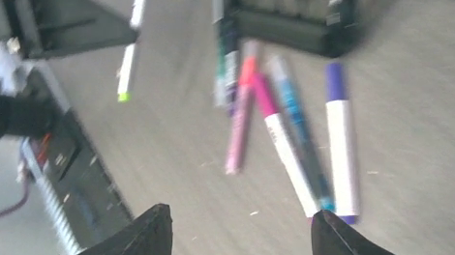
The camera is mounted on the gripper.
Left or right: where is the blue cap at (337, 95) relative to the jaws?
Right.
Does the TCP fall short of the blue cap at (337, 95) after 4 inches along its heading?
Yes.
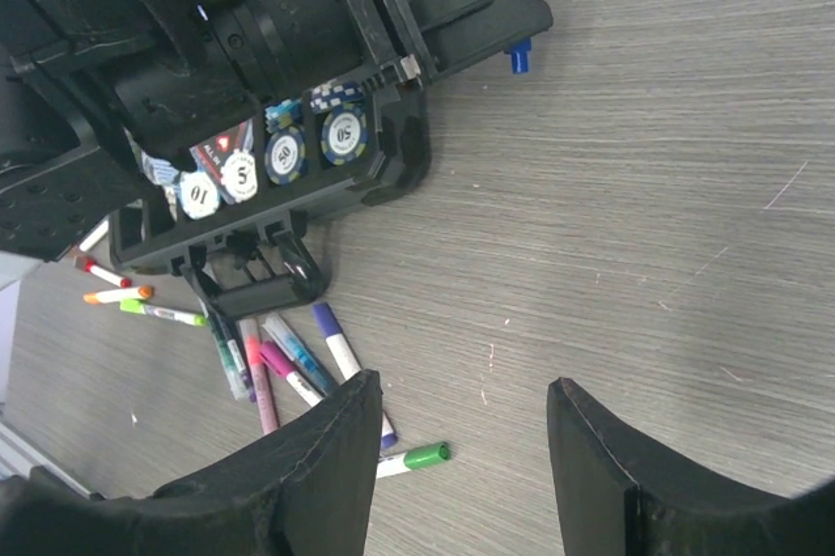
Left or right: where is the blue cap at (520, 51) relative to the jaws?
Right.
